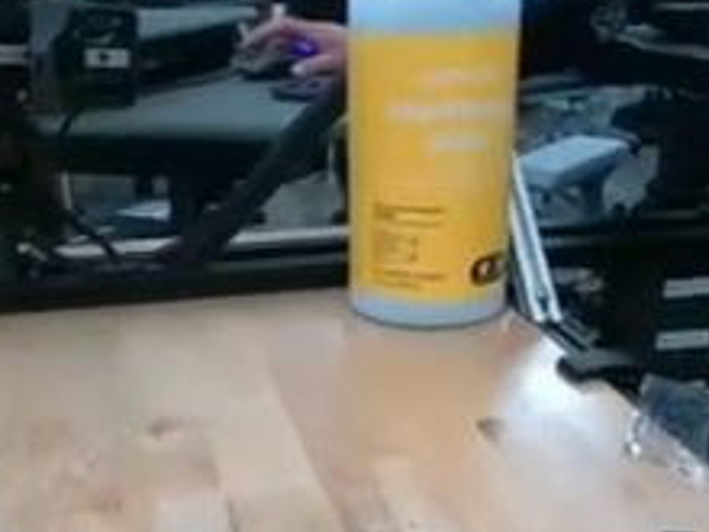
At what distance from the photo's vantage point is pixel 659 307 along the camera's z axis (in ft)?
2.751

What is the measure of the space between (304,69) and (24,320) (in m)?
0.767

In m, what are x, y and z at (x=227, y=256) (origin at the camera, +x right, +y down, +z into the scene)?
(-0.097, -0.006, 0.782)

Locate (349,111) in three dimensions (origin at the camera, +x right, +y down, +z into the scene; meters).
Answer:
(-0.006, -0.097, 0.688)

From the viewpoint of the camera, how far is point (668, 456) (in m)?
0.511

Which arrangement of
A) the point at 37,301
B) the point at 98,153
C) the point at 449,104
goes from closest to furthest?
the point at 449,104 < the point at 37,301 < the point at 98,153

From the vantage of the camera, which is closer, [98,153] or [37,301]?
[37,301]

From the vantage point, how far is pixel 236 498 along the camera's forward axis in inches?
18.56

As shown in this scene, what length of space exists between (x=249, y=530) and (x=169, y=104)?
2.843 ft

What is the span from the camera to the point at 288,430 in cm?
54.1

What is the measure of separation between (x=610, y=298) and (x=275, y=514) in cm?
44.5

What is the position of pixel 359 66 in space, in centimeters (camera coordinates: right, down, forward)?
(0.0, -12.2, 67.2)

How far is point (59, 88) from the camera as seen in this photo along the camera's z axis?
557mm

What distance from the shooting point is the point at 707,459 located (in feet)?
1.669

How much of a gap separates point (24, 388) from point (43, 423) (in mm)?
53

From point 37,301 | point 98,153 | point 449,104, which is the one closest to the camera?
point 449,104

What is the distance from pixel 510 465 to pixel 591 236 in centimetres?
35.2

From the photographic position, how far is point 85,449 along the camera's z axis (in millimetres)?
517

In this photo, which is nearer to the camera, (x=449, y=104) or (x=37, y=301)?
(x=449, y=104)

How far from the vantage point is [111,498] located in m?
0.469

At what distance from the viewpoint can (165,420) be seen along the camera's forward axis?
0.553 meters

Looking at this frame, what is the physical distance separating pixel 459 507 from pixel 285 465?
90 mm
